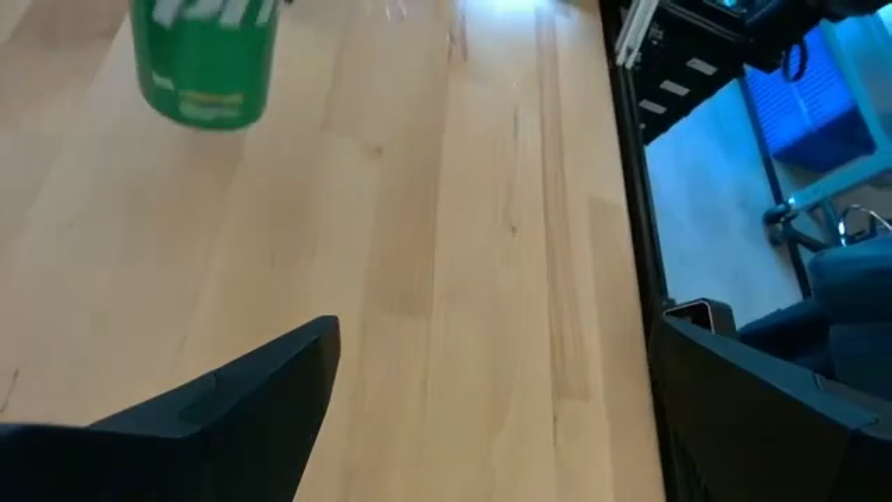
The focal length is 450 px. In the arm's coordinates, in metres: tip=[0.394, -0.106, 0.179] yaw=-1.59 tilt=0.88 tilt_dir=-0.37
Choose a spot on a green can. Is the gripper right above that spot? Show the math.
Green can: pixel (205, 56)
Spot straight below the gripper: (346, 418)
Offset right in the picture ≈ -0.102 m
Offset up in the picture ≈ 0.154 m
Picture right, in the arm's axes = (cos(yaw), sin(yaw)) = (cos(-1.59), sin(-1.59)) = (-0.019, -1.000)
Picture up, in the arm's axes = (-sin(yaw), cos(yaw)) = (1.000, -0.019)
Move = offset right * picture right + offset up * picture up = -0.102 * (-0.019, -1.000) + 0.154 * (1.000, -0.019) = (0.156, 0.099) m
Goal = tip + move = (0.394, -0.106) + (0.156, 0.099) = (0.550, -0.007) m
Length of the move = sqrt(0.156^2 + 0.099^2) = 0.185 m
Lined up (within 0.02 m)? 0.185 >= 0.02, so no
